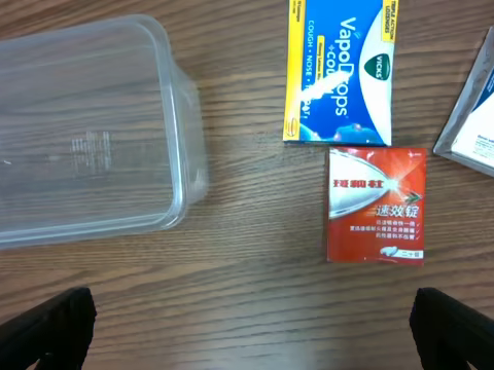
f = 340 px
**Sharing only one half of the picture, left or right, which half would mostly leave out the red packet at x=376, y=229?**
left

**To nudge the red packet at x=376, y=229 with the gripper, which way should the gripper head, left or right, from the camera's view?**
right

